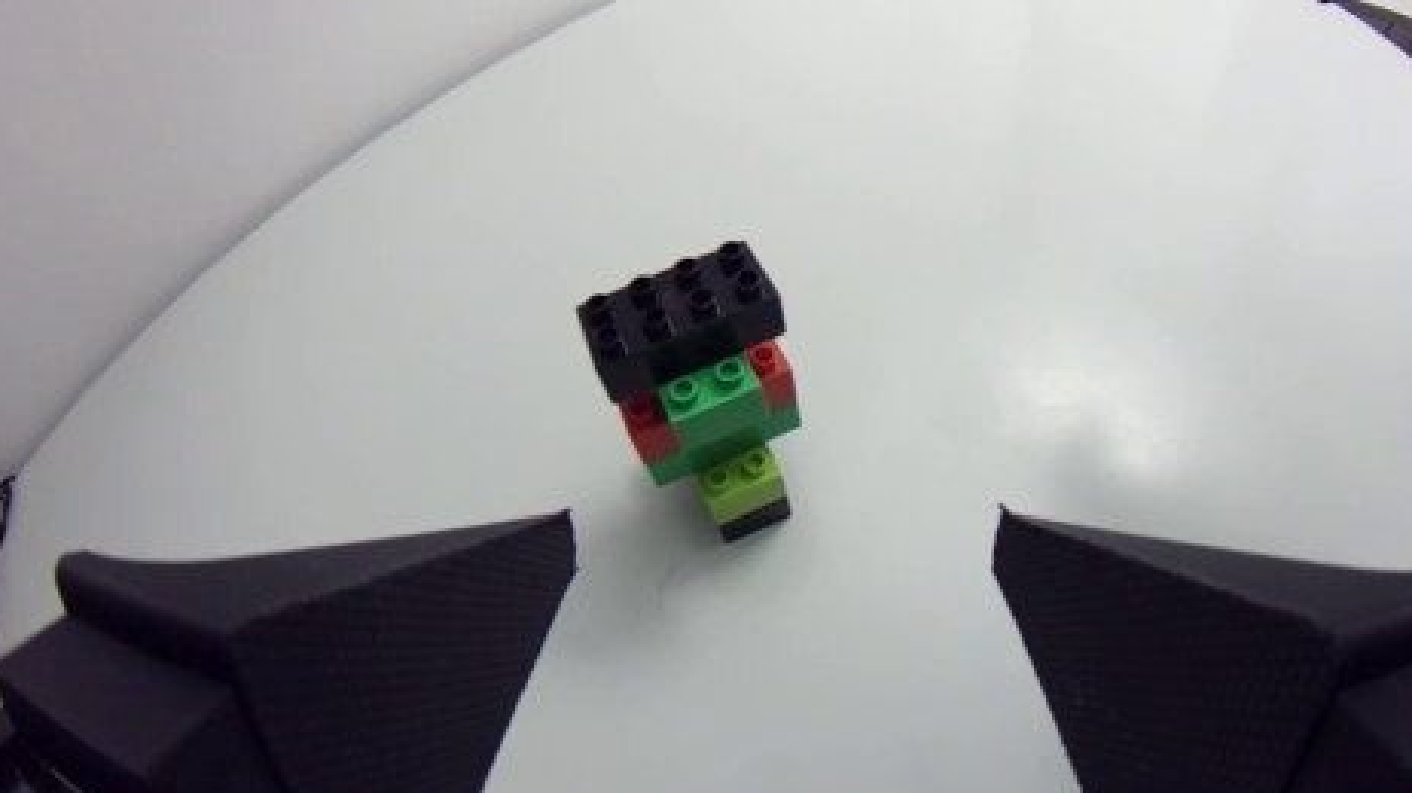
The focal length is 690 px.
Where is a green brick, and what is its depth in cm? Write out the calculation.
Position in the image: (739, 483)
Edges: (707, 499), (780, 469)
Apparent size = √((780 − 707)² + (499 − 469)²) = 79 px
Real size ≈ 3.1 cm
Distance from the camera = focal length × real size / apparent size = 690 × 3.1 / 79 = 27.1 cm
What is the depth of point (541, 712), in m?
0.250
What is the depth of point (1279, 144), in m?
0.425
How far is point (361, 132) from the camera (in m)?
0.587
